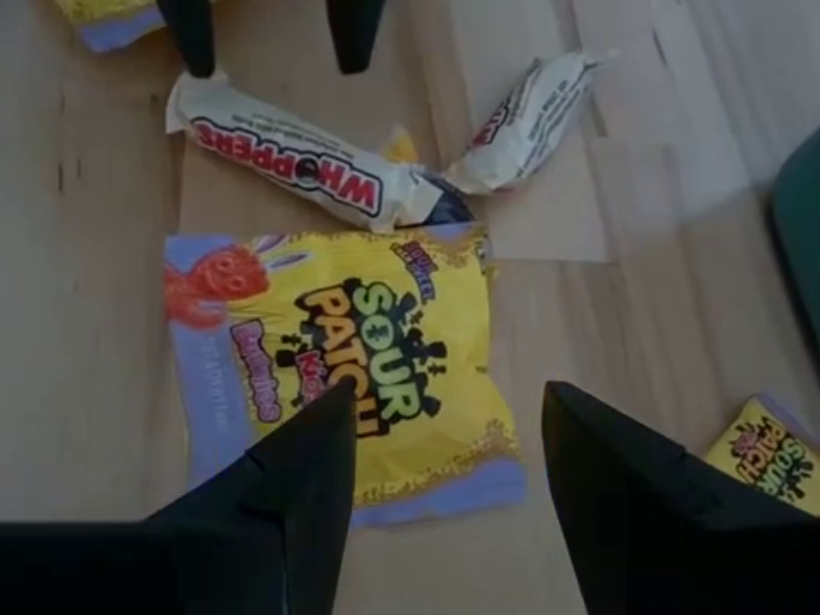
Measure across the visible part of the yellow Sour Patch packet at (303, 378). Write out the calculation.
Real span ~ 7.6 cm
Edge pixels: (183, 384), (487, 371)
Span in the image = sqrt((487 - 183)**2 + (384 - 371)**2) = 304 px
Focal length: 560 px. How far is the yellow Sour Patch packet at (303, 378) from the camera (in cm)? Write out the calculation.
Distance from the camera = focal length * real span / span in the image = 560 * 7.6 / 304 = 14.0 cm
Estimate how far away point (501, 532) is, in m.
0.142
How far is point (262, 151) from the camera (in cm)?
15.0
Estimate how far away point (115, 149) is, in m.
0.157
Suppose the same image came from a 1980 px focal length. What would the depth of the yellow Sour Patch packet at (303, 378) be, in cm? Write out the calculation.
Distance from the camera = focal length * real span / span in the image = 1980 * 7.6 / 304 = 49.5 cm
